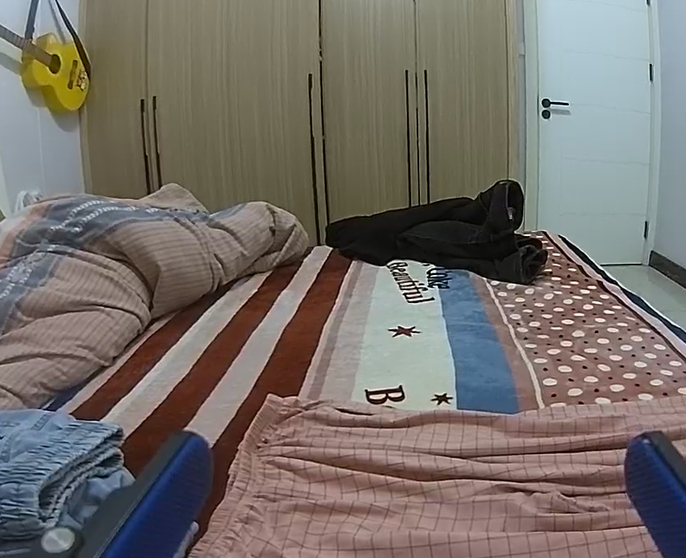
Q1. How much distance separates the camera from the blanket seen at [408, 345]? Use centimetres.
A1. 76.5 cm

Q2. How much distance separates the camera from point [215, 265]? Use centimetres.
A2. 109.3 cm

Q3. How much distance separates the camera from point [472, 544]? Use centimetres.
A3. 34.5 cm

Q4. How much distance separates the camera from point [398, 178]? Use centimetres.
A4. 215.4 cm

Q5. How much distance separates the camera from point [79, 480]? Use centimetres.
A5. 30.2 cm

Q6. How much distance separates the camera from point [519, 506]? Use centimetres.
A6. 36.5 cm

